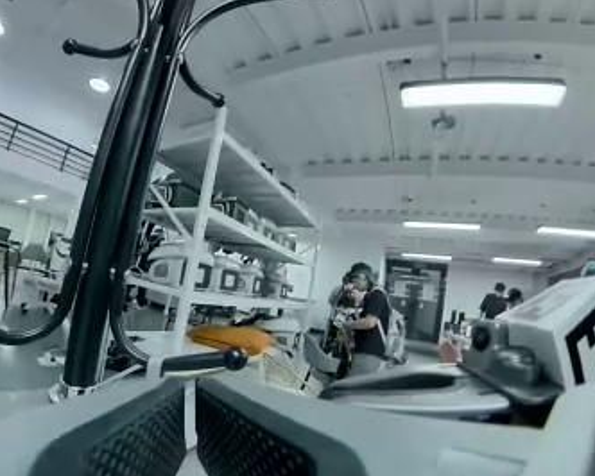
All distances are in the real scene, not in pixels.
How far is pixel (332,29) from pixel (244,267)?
About 1.91m.

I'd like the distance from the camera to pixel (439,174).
About 3.48m.

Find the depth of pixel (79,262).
About 0.18m.

